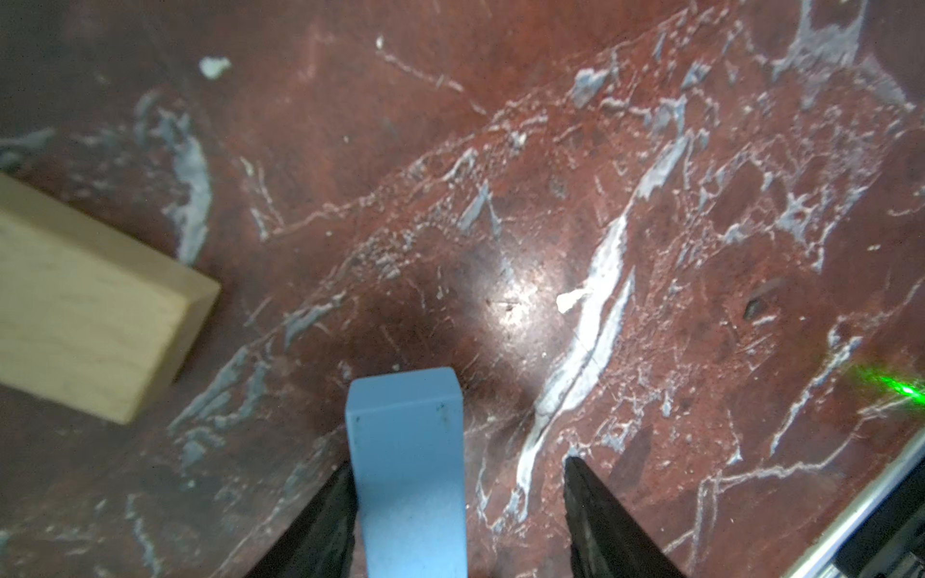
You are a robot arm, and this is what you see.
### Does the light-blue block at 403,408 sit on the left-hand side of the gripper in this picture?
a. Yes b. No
a

